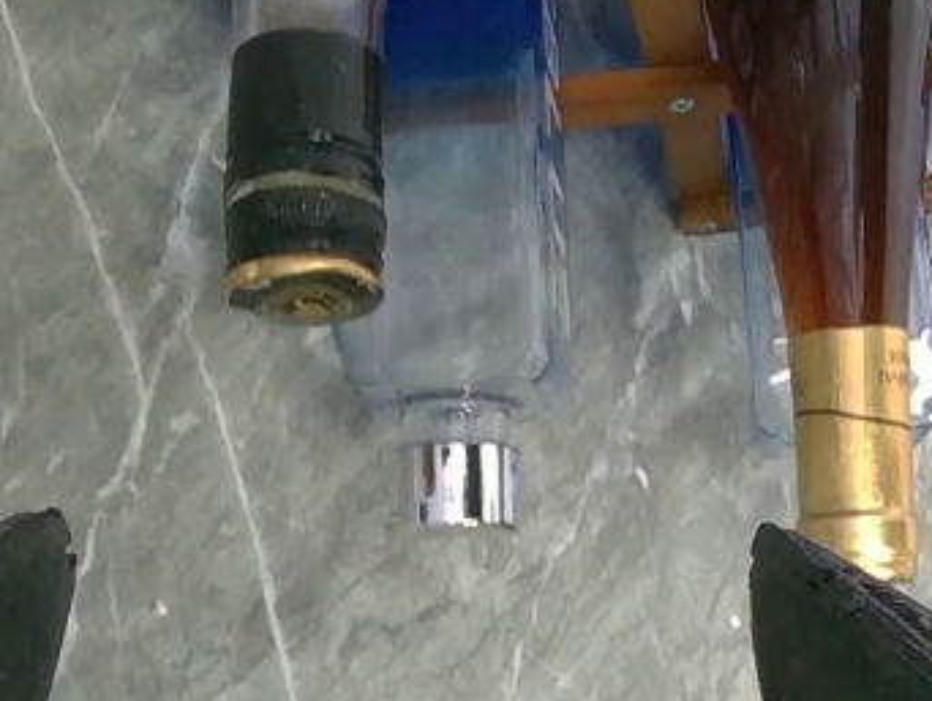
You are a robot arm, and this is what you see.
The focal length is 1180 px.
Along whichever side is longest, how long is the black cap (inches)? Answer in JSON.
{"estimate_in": 2.0}
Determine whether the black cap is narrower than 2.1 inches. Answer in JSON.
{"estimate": true}
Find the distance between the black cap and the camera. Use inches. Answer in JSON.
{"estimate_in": 8.2}
